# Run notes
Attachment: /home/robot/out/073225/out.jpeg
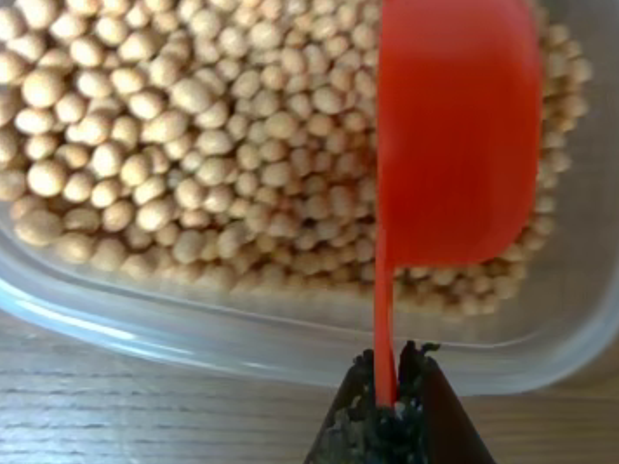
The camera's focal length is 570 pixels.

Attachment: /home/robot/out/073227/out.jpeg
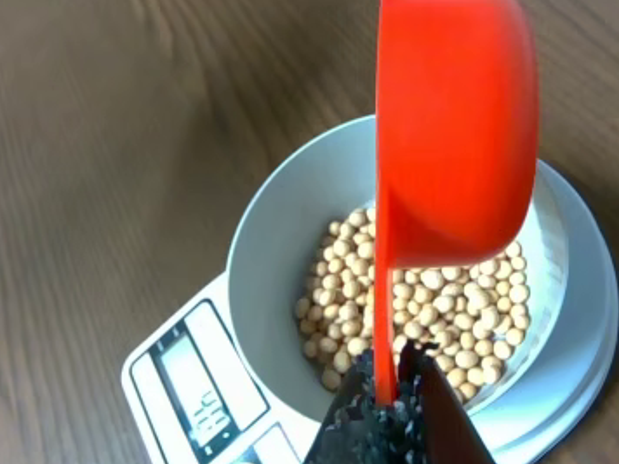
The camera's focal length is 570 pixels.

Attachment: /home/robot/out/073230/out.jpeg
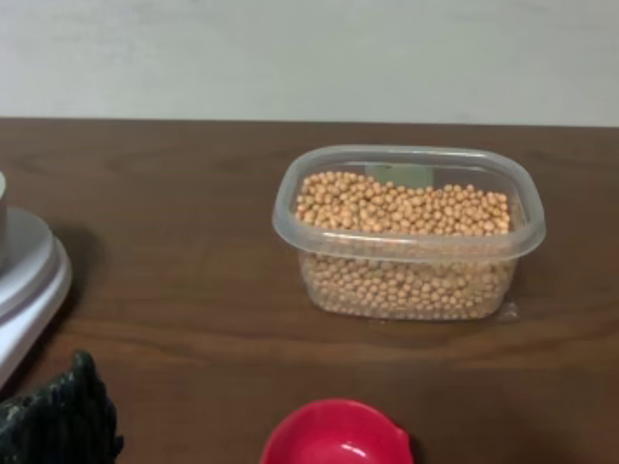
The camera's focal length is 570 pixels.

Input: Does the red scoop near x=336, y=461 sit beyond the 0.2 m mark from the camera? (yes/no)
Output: yes
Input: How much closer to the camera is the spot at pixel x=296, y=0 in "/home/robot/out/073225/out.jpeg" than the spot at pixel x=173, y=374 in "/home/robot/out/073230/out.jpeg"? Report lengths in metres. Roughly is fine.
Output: 0.20
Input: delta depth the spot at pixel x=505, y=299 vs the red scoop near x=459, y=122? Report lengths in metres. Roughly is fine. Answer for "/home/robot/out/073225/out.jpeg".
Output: 0.06
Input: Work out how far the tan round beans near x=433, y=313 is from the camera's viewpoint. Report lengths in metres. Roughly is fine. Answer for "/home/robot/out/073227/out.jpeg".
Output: 0.21
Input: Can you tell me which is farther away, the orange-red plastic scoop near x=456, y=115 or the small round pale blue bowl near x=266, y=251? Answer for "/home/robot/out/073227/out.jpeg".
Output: small round pale blue bowl
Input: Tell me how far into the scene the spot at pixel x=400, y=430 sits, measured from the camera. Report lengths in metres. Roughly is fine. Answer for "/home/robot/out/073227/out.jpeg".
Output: 0.07
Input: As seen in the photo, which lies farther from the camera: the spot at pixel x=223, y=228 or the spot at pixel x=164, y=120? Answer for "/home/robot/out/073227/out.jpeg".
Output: spot at pixel x=164, y=120
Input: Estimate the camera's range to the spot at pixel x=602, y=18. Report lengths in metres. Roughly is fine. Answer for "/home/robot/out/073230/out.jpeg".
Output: 0.53
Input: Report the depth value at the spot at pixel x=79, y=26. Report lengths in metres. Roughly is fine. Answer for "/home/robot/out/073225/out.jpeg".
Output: 0.12
